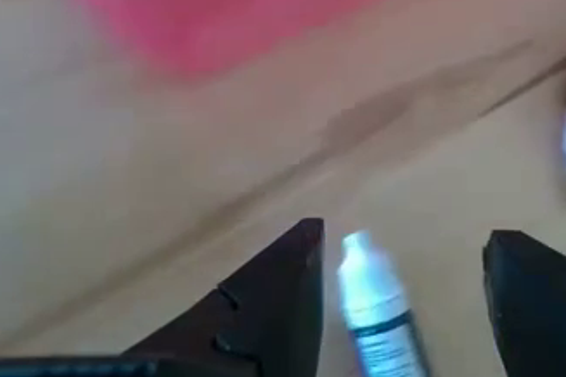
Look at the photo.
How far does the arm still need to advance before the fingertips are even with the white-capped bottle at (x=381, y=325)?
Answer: Something like 1.3 in.
